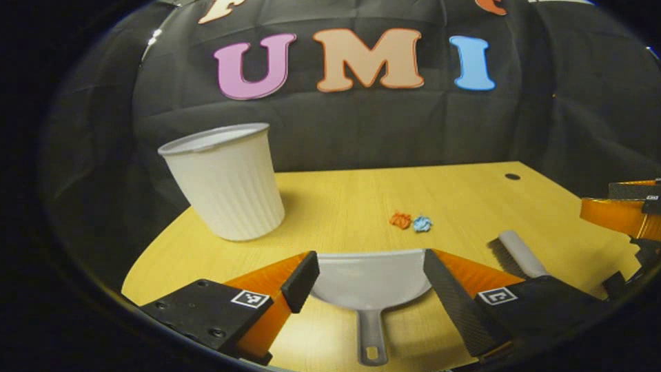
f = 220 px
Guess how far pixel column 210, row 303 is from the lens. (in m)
approx. 0.071 m
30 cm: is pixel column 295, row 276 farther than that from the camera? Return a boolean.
false
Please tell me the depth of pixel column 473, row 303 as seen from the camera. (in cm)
approx. 6.5 cm
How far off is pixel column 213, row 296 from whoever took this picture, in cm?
approx. 7.7 cm
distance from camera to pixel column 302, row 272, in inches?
approx. 5.0 in
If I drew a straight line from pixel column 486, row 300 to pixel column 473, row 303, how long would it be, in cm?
approx. 0.6 cm
